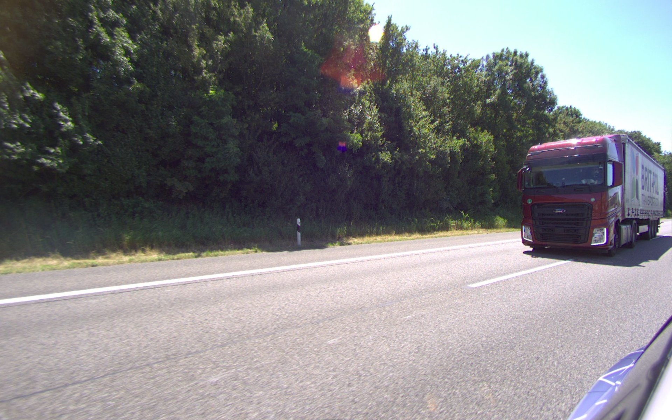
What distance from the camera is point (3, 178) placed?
11616 mm

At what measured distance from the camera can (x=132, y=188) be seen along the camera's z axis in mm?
14589

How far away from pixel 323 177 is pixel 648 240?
15.3m

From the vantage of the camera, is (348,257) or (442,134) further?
(442,134)

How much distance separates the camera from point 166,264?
848 centimetres

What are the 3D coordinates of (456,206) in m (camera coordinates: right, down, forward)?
(9.92, 0.01, 27.51)

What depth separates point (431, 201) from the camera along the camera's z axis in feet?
79.7

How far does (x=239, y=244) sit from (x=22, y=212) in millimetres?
6669

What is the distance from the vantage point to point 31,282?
21.1 feet

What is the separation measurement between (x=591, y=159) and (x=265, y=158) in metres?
11.8

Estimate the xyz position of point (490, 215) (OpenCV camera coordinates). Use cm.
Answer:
(1286, 74, 2808)

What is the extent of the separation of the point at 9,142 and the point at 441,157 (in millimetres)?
21483

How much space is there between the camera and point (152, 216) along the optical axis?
42.7ft

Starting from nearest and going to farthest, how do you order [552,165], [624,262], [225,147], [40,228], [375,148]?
[624,262]
[40,228]
[552,165]
[225,147]
[375,148]

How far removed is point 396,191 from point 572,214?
11565mm

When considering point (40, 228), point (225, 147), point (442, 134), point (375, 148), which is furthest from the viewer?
point (442, 134)

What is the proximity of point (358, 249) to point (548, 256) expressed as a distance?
583 centimetres

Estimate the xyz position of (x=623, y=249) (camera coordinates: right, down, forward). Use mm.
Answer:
(10415, 1494, 12404)

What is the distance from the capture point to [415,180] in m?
22.6

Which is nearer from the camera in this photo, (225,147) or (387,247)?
(387,247)

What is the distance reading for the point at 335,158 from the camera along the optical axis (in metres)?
18.5

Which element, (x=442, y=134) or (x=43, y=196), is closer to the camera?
(x=43, y=196)

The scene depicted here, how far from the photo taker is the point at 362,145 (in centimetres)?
2028
